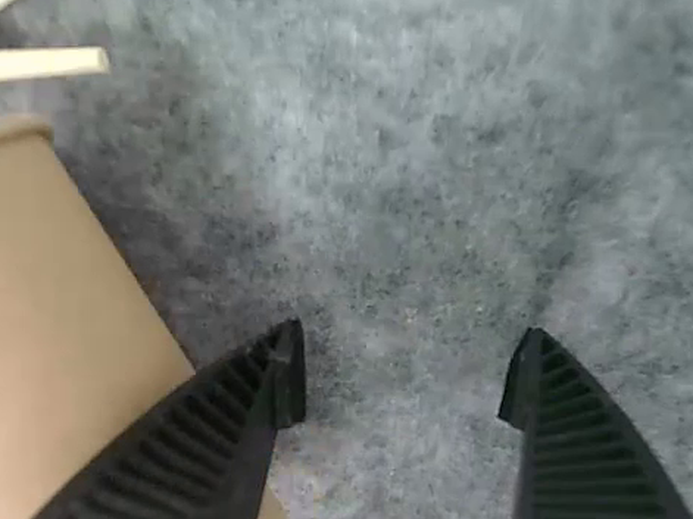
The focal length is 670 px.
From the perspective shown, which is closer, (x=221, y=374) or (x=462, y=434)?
(x=221, y=374)

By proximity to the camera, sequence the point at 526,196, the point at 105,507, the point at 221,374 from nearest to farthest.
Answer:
the point at 105,507 → the point at 221,374 → the point at 526,196

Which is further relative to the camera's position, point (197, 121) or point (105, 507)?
point (197, 121)

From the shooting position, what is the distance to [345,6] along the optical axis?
135mm

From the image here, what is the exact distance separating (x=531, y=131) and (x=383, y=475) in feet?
0.267

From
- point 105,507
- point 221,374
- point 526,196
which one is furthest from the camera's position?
point 526,196

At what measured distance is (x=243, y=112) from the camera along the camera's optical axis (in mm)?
139

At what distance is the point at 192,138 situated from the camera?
0.139m

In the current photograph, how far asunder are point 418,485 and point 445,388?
23mm

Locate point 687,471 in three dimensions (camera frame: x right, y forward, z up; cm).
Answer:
(7.5, 15.1, -4.6)

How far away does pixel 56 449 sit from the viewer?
0.323ft

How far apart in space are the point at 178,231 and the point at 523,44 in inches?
3.21

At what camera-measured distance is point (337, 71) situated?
0.137m

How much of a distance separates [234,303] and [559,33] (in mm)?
88

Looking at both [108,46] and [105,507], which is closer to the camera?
[105,507]

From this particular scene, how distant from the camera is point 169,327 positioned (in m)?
0.146

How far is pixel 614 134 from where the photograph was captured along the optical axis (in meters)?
0.139

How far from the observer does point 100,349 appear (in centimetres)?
11.3

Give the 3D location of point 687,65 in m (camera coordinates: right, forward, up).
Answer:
(0.069, 0.136, 0.039)

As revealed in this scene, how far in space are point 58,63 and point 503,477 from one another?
126mm

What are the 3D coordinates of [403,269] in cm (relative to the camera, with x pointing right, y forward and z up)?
(1.2, 14.4, -0.2)

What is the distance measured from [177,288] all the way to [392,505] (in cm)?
6.8

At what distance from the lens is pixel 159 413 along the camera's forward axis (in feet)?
0.333
